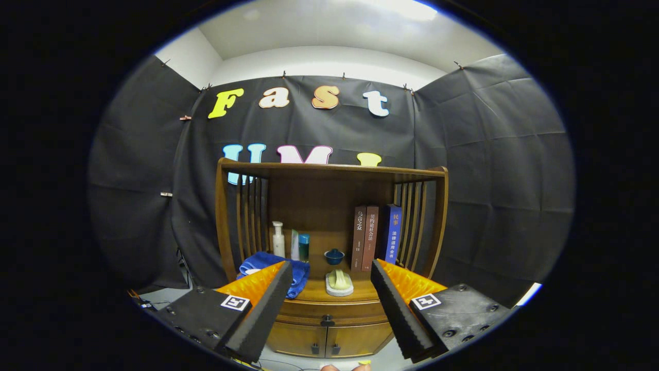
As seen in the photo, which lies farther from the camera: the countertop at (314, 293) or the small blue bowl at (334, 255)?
the small blue bowl
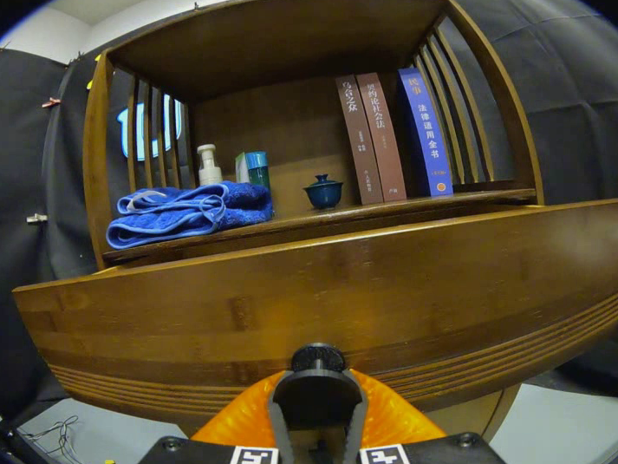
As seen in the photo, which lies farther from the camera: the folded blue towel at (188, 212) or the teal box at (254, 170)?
the teal box
